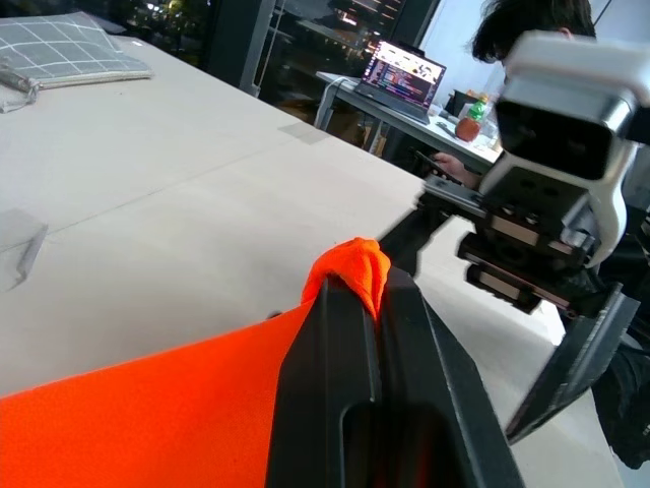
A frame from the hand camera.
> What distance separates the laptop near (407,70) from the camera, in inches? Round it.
62
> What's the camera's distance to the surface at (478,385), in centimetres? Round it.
6
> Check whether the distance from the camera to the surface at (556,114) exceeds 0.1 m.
Yes.
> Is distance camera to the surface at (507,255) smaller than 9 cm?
No.
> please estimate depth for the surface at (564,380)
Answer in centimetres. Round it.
13
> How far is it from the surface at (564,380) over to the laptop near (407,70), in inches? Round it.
65
